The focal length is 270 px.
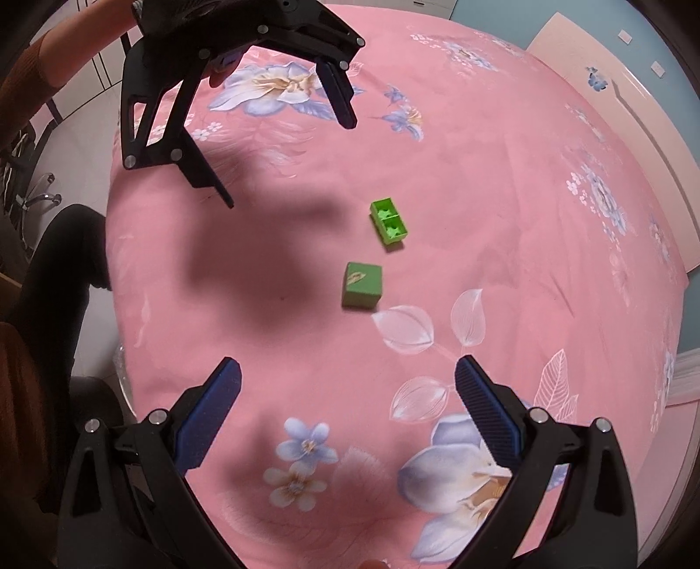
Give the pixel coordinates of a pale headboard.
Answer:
(621, 114)

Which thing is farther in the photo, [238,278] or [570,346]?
[570,346]

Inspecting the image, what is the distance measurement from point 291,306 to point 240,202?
0.383 ft

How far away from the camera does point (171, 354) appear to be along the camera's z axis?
0.572 feet

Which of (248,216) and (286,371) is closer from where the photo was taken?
(286,371)

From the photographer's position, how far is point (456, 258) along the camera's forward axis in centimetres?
26.2

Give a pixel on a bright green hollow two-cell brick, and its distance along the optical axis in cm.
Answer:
[388, 223], 25.6 cm

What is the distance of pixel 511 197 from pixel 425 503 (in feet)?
1.263

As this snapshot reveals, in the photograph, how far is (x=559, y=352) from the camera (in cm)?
23.9

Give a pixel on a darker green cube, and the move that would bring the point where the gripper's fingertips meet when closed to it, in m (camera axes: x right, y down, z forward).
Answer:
(362,285), offset (0.011, -0.038, 0.086)

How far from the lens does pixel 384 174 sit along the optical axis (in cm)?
28.4

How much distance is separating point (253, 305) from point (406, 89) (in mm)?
415

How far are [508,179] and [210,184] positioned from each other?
38.6 cm

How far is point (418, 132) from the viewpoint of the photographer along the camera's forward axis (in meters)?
0.313

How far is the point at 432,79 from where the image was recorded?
1.295 feet

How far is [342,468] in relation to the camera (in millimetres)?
172

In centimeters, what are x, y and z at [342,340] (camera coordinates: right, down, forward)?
(-0.4, 4.4, 21.9)

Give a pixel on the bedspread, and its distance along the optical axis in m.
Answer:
[525,197], 0.320 m

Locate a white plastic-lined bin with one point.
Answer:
(120, 377)

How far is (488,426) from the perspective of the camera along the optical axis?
76 mm

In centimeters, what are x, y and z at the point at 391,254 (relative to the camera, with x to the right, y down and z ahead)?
(4.3, -3.2, 25.5)

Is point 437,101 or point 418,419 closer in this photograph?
point 418,419
